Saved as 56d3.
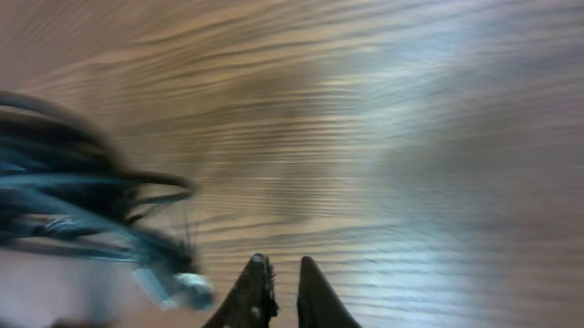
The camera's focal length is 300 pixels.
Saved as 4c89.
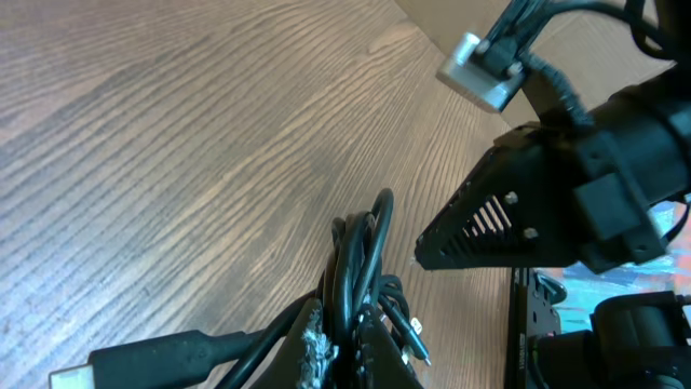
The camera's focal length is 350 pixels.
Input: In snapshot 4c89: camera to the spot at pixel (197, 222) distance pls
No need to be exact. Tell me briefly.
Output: Estimated at 27 centimeters.
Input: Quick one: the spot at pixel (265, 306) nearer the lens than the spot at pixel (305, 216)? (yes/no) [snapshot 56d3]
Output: yes
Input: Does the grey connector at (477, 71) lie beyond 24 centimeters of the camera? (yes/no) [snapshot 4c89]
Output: no
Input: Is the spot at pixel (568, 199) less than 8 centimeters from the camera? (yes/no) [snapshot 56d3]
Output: no
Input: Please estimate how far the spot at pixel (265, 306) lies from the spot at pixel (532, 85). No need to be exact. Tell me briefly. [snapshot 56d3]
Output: Best guess: 17 centimeters.
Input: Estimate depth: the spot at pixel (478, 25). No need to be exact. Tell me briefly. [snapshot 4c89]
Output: Its depth is about 72 centimeters.
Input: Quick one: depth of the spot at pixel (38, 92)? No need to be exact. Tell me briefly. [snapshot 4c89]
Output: Its depth is about 24 centimeters.
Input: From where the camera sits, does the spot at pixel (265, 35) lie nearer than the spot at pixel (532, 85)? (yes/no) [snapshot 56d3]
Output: no
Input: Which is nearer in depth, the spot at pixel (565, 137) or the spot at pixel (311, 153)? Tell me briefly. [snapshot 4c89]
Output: The spot at pixel (565, 137) is in front.
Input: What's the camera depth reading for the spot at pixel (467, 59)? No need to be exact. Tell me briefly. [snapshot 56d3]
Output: Its depth is about 16 centimeters.
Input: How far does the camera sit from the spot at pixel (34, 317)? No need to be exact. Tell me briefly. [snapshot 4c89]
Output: That's 19 centimeters.
